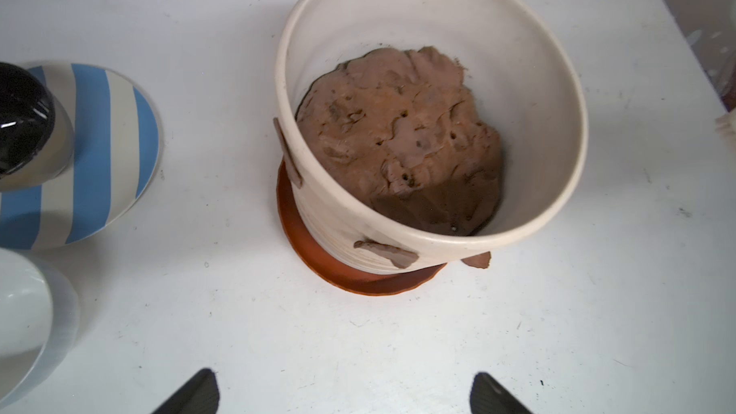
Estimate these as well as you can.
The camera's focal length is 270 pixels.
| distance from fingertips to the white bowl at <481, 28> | 260 mm |
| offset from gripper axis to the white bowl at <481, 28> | right: 109 mm; up: 124 mm |
